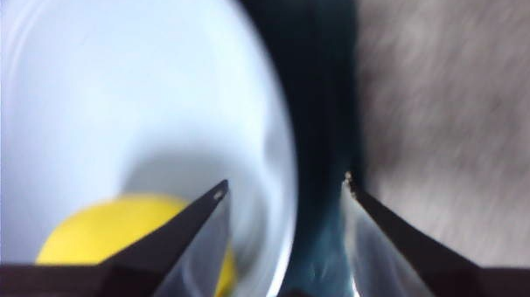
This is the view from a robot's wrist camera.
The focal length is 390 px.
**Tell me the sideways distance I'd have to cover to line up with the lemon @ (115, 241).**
left 58mm

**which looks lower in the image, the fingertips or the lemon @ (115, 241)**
the lemon @ (115, 241)

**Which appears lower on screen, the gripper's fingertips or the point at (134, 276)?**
the point at (134, 276)

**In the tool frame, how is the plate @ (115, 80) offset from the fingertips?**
left 75mm; up 24mm; forward 61mm

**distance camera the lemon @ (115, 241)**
131mm

